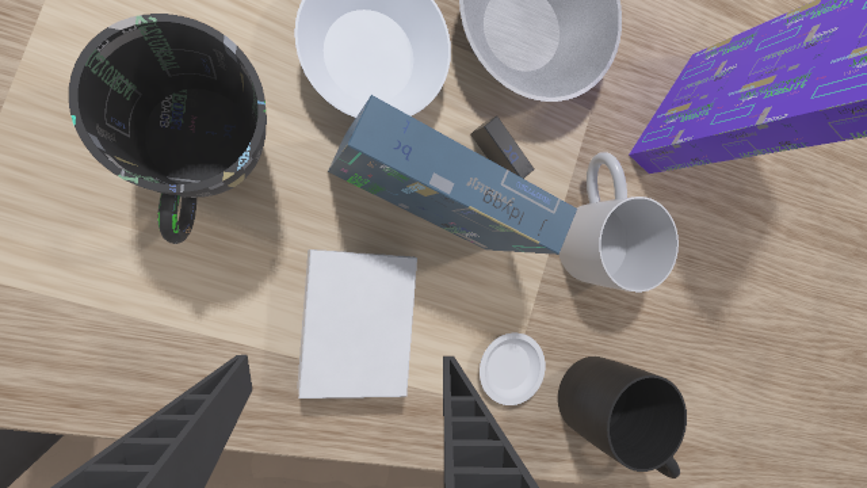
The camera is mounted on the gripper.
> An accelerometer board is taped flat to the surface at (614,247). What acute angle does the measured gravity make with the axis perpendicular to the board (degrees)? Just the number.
0
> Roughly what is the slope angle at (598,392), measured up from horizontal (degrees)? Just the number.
89
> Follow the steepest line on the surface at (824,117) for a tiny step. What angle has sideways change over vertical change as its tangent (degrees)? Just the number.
1
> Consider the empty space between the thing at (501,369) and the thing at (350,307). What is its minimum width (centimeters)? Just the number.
7.0
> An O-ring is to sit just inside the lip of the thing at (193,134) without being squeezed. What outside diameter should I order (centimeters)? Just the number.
8.7
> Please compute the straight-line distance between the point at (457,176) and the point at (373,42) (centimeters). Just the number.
16.9
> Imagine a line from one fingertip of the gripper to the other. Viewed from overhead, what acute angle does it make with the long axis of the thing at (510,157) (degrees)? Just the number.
51
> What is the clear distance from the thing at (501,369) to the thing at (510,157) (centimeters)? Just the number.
13.2
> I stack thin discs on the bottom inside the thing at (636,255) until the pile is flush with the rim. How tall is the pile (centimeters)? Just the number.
6.2
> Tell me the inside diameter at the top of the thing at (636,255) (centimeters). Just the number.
7.6
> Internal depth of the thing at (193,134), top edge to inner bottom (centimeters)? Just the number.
10.2
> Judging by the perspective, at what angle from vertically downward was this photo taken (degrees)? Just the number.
17
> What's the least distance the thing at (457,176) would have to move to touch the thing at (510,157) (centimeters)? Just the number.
2.8
